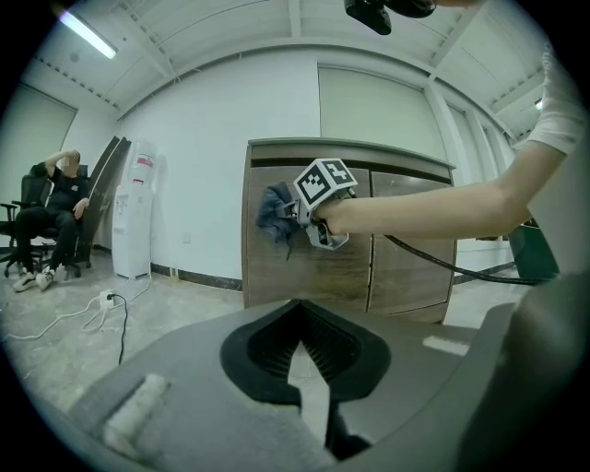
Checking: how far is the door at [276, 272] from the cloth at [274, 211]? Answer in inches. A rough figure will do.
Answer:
about 7in
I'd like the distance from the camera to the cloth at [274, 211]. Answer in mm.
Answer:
about 341mm
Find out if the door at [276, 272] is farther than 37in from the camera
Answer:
no
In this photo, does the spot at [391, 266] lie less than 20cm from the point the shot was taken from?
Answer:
no
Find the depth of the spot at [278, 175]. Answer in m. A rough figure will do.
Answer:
about 0.38m
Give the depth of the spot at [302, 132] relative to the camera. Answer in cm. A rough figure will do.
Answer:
about 91cm
